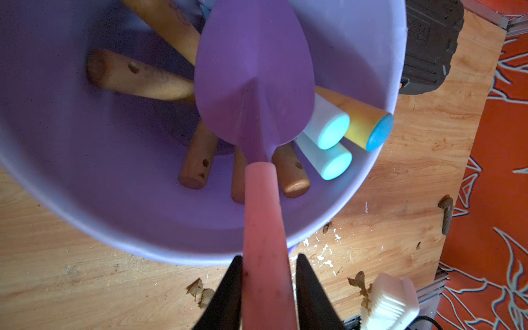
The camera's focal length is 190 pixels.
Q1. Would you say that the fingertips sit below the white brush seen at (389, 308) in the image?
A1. No

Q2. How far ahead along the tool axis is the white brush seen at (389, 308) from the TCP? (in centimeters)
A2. 3.7cm

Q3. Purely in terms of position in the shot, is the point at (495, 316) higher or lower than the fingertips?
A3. Lower

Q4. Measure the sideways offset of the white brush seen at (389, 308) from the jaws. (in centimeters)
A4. Right 11.9cm

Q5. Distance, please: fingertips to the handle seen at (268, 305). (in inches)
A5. 1.2in

